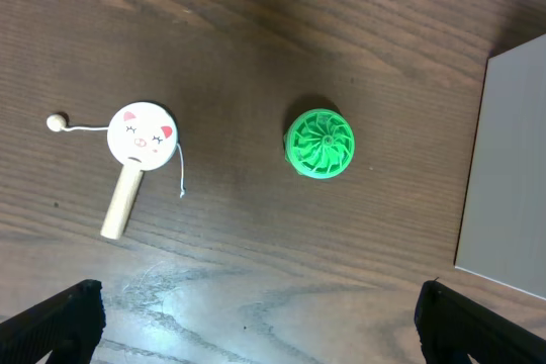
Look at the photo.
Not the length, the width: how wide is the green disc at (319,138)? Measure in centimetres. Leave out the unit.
5.0
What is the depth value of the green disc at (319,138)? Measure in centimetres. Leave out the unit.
23.9
